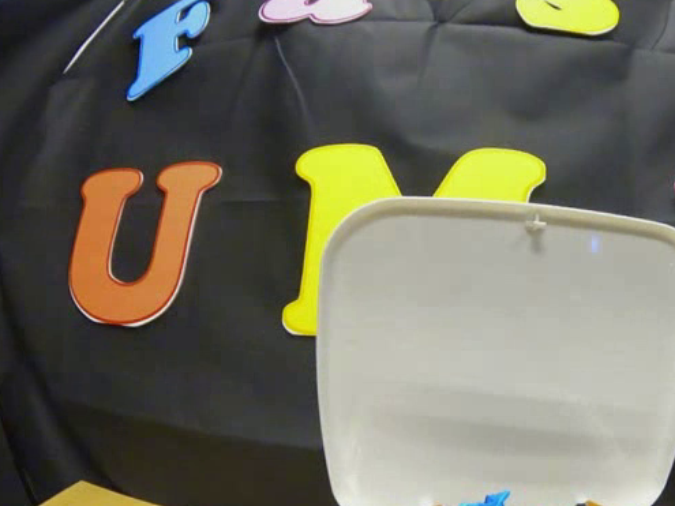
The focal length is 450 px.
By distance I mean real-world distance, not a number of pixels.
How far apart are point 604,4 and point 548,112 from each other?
8.18 inches

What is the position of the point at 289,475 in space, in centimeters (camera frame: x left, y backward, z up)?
(7.1, -41.3, -25.5)

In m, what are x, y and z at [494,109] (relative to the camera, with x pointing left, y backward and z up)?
(-0.142, -0.401, 0.168)

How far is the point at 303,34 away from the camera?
47.5 centimetres

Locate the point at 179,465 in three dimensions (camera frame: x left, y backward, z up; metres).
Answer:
(0.206, -0.427, -0.247)

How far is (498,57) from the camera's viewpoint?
41.0 cm

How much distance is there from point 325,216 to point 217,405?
24.2 cm

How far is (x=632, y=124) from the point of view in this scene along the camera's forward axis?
36.0cm

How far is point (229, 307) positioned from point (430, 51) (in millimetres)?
360

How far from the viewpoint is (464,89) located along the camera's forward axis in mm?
412

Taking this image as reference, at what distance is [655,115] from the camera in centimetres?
35.2

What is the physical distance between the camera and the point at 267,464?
0.416 metres

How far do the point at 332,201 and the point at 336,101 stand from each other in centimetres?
12.5

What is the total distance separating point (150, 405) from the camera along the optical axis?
436mm

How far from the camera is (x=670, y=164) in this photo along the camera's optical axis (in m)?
0.341

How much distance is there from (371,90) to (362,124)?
0.047m

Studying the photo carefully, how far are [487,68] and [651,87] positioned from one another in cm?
18.0

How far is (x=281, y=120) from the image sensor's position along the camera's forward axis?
0.453 m
